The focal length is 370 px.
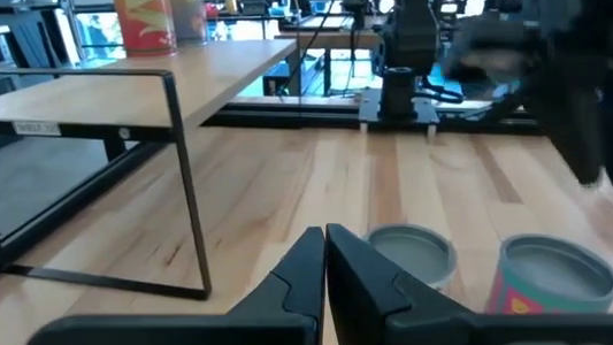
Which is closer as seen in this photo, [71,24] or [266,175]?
[266,175]

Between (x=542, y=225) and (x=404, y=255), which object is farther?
(x=542, y=225)

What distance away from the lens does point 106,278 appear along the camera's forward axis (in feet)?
1.05

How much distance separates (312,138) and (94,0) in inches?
156.47

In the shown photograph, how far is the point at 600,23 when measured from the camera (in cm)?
24.3

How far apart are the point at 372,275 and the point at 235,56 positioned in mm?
427

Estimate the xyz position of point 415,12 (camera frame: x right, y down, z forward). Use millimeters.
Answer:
(156, -230, 543)

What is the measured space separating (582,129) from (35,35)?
4.26 metres

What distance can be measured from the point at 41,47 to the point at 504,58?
4.23 meters

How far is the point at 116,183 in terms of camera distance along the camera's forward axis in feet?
1.58

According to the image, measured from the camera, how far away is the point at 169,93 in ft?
0.73

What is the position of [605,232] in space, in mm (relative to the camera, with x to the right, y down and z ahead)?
(295, 60, 380)

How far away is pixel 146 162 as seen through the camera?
542mm

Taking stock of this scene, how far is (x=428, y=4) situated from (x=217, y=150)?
1.230 ft

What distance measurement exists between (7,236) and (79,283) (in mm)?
99

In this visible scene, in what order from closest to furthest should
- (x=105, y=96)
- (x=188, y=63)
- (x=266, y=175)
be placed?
(x=105, y=96) → (x=188, y=63) → (x=266, y=175)

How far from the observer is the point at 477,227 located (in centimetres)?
39.0

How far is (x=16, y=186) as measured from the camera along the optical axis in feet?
7.26

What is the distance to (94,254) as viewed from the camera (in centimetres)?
35.0

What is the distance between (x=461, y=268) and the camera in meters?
0.34

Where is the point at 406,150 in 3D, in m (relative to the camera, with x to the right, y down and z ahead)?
(0.148, -0.033, 0.563)

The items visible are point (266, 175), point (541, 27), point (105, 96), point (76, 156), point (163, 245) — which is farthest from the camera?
point (76, 156)

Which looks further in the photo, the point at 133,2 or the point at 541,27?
the point at 133,2
